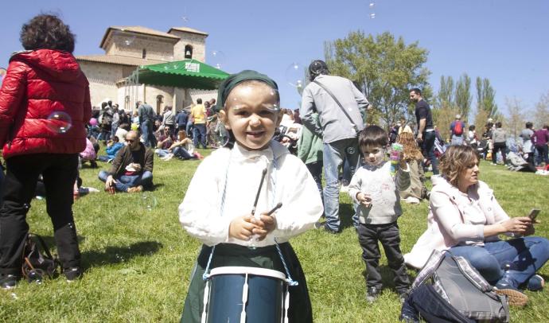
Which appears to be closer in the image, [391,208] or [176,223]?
[391,208]

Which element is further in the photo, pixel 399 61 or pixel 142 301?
pixel 399 61

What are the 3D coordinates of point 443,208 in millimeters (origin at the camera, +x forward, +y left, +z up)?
(3262, -1345, -376)

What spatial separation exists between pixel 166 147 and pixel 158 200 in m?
8.41

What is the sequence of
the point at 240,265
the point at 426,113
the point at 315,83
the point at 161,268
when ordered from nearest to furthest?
the point at 240,265 → the point at 161,268 → the point at 315,83 → the point at 426,113

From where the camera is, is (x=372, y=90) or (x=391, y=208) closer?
(x=391, y=208)

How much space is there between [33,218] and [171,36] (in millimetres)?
51205

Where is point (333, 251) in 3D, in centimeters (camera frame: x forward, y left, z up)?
(435, -63, -95)

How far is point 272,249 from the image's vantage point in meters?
1.78

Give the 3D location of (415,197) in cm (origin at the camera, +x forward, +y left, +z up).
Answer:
(723, -249, -64)

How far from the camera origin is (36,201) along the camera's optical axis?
20.9 ft

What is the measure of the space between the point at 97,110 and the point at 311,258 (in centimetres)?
1784

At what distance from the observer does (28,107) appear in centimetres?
317

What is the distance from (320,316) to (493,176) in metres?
11.0

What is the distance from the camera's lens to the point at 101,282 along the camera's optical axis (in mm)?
3393

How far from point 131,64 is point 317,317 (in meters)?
49.3

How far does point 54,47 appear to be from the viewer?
3.23m

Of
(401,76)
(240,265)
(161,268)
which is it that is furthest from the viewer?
(401,76)

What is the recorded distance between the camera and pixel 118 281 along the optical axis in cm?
343

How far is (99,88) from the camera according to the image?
155 ft

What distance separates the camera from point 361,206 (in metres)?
3.36

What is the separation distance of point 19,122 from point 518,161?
15.6 m

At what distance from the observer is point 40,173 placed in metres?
3.32
